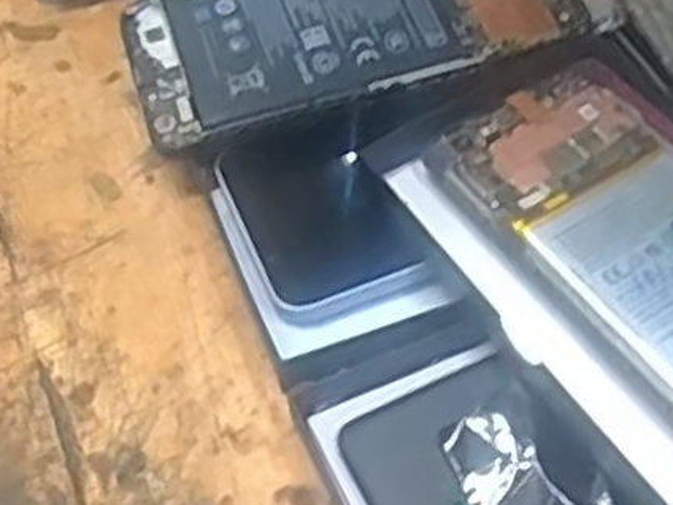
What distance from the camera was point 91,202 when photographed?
39.0 centimetres

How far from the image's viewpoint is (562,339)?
1.012ft

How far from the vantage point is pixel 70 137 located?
411mm

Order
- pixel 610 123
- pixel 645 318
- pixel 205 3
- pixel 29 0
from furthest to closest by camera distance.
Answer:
pixel 29 0
pixel 205 3
pixel 610 123
pixel 645 318

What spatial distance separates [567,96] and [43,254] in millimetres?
188

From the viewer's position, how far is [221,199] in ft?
1.248

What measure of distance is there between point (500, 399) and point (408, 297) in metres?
0.050

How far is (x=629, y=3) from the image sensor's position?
1.286 ft

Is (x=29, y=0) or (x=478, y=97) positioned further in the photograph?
(x=29, y=0)

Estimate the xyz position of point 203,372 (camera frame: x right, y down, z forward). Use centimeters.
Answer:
(-4.2, 3.8, 34.5)

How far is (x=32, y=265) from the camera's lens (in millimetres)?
372

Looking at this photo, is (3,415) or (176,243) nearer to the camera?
(3,415)

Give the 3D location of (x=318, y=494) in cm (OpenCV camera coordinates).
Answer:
(-0.5, 7.1, 31.5)

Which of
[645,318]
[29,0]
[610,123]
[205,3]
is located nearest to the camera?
[645,318]

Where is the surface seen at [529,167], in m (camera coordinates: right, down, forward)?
(0.063, -0.028, 0.349)

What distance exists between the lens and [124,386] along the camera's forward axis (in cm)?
34.2

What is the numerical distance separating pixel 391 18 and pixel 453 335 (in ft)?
0.411

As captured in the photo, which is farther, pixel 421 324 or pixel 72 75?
pixel 72 75

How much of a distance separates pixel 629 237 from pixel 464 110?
7.3cm

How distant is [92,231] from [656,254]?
192mm

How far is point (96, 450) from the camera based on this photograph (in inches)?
12.97

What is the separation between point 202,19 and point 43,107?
0.074 metres

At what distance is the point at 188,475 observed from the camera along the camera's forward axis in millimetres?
322
